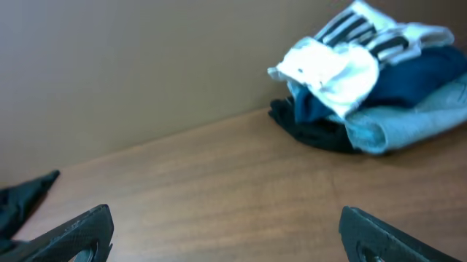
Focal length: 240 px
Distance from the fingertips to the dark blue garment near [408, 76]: 35 cm.
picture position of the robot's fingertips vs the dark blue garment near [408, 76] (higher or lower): Lower.
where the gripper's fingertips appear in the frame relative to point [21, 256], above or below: Above.
